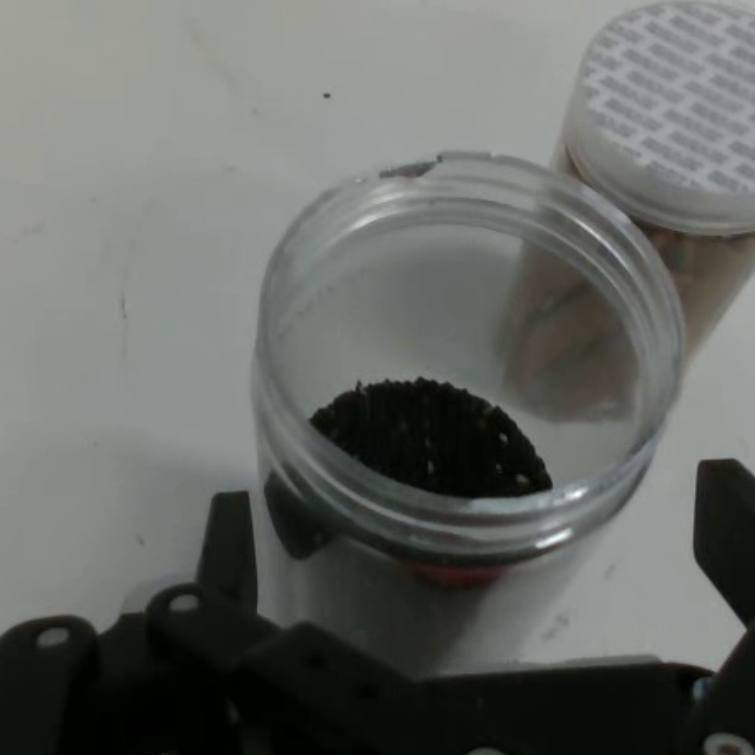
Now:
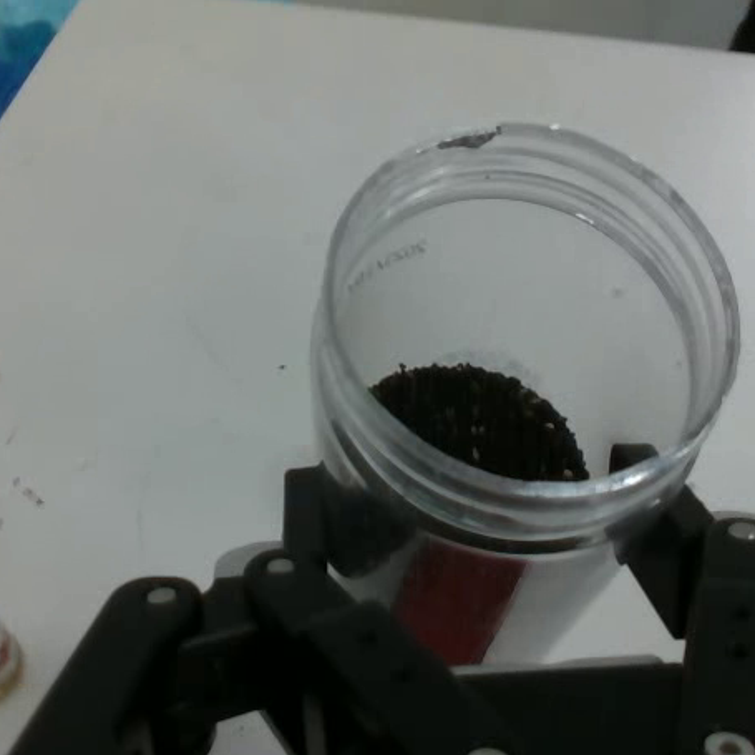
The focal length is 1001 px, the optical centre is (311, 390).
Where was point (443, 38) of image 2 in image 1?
out of view
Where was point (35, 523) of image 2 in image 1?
out of view
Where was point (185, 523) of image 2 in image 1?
[191, 313]
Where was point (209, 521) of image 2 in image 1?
[227, 312]
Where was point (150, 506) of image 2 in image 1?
[138, 288]
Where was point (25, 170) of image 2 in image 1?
out of view
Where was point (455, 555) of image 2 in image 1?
moved
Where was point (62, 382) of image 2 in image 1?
[4, 108]
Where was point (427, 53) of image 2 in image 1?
out of view
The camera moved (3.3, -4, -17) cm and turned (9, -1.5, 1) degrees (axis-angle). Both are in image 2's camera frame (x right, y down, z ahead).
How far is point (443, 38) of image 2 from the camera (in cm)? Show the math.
Match in image 1: out of view, so can't triangulate
Estimated depth ≈ 78.3 cm
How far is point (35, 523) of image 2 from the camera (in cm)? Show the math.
Match in image 1: out of view, so can't triangulate
Estimated depth ≈ 52.6 cm
